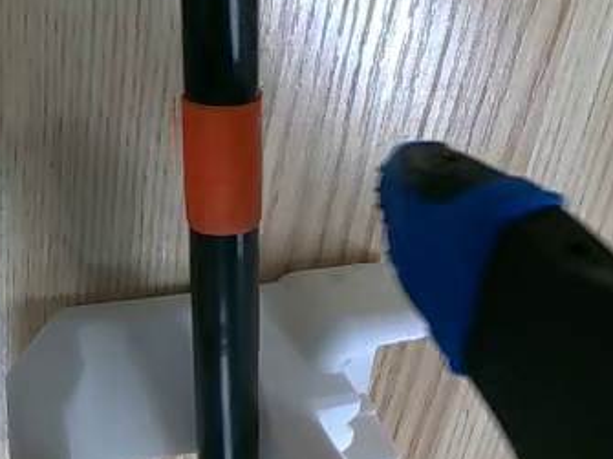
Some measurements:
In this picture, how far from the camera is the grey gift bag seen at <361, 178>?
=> I can't see the grey gift bag here.
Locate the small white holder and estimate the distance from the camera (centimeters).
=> <143, 384>, 13.8 cm
